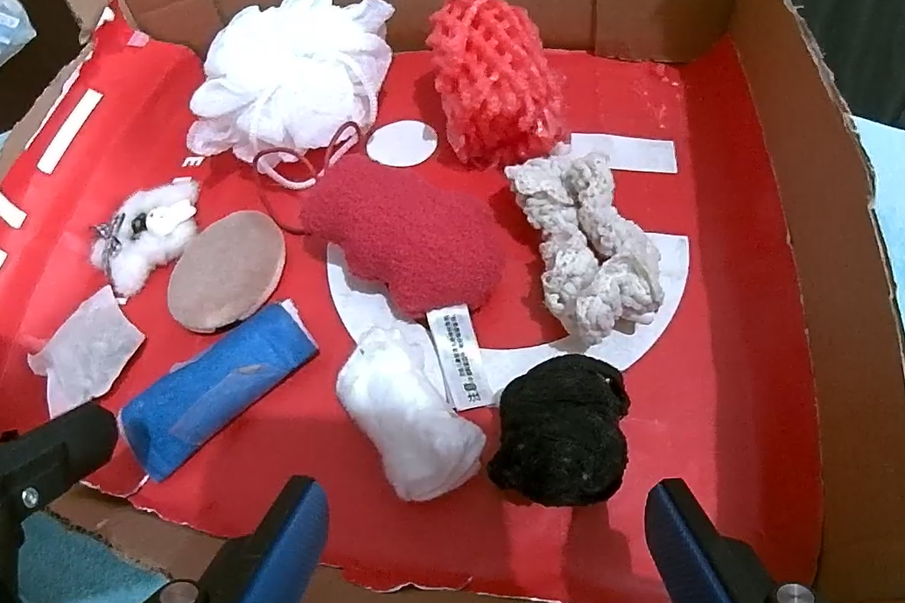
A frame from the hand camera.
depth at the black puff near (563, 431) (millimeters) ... 132
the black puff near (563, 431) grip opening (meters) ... 0.036
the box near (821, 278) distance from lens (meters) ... 0.130
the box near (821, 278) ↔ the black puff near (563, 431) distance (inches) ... 3.4
